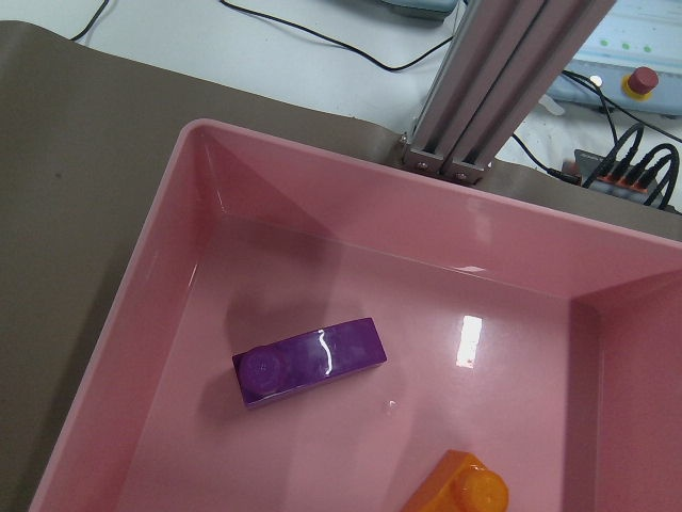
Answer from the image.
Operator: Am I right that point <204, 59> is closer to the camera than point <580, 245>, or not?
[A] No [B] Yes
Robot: [A] No
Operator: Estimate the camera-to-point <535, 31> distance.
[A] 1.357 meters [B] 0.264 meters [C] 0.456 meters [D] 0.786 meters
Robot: [B] 0.264 meters
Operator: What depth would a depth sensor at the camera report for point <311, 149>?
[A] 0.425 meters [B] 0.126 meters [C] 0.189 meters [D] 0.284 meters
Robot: [D] 0.284 meters
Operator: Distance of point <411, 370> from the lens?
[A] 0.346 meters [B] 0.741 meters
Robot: [A] 0.346 meters
